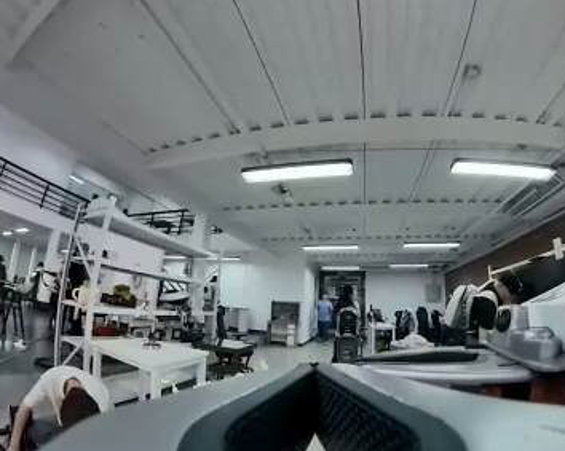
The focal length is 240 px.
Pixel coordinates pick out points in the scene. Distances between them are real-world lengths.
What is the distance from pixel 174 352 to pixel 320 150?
250.3 cm

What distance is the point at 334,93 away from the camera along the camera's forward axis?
1926 millimetres

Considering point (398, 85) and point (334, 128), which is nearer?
point (398, 85)

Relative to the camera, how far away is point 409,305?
4.920 m

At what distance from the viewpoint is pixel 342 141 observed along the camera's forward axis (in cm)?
218.2

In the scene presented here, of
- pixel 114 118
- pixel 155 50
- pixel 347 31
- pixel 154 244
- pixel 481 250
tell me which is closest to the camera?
pixel 347 31

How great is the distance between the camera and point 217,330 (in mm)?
3809

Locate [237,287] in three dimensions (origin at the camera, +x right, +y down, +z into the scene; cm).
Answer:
(-104.5, 139.1, 533.2)

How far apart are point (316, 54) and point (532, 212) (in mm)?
4509

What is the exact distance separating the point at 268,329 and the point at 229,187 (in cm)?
309.3

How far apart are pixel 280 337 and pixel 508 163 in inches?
194.18

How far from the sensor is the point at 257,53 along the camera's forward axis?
5.386 ft

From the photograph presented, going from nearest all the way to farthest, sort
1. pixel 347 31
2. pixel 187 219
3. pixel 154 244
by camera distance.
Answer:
pixel 347 31 < pixel 154 244 < pixel 187 219

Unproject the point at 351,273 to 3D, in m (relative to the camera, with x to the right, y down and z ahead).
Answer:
(1.577, 1.091, 5.263)

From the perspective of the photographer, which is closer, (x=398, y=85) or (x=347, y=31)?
(x=347, y=31)

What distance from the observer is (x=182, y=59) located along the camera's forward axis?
170.0cm

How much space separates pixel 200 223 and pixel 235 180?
1.104 meters

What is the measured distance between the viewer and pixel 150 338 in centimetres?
175.6

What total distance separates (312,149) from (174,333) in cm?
284.7

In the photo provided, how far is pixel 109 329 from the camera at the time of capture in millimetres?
2605

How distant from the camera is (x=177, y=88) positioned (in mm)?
1989

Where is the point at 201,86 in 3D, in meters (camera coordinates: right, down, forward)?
(-0.720, -1.214, 1.971)

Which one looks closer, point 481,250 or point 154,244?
point 154,244
